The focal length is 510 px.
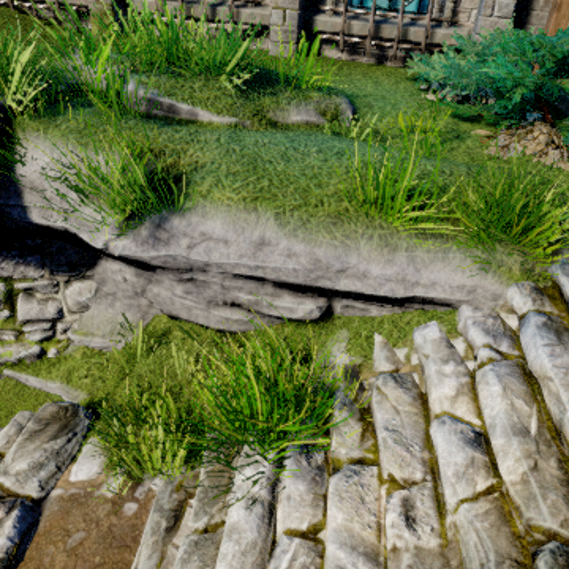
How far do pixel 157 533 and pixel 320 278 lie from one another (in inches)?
85.3

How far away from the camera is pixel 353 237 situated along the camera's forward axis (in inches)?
154

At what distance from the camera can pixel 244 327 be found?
4.88m

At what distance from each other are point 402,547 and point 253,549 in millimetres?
1000

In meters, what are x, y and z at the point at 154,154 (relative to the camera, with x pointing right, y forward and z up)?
(-1.16, 4.45, 1.19)

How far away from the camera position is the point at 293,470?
356 centimetres

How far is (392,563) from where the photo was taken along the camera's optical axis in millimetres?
2964

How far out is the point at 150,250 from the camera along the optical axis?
13.9ft

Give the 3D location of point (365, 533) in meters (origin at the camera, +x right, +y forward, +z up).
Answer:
(0.49, 3.18, -1.44)

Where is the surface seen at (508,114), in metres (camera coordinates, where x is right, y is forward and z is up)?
(2.55, 5.49, 1.95)

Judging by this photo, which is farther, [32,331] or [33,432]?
[32,331]

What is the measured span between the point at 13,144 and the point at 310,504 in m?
4.09

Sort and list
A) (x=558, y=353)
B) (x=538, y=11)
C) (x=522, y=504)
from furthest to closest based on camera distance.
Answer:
(x=538, y=11)
(x=558, y=353)
(x=522, y=504)

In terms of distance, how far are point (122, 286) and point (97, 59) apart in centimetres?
273

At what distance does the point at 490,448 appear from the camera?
3.25m

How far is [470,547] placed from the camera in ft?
9.13

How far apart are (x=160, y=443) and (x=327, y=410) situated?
140 centimetres

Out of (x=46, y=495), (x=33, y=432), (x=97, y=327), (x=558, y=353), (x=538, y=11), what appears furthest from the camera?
(x=538, y=11)

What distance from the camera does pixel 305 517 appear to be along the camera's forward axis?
344 cm

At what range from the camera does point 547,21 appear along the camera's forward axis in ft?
22.2

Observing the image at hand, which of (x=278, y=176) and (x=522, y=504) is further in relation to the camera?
(x=278, y=176)

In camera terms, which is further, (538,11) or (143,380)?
(538,11)

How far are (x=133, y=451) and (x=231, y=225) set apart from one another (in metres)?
1.97
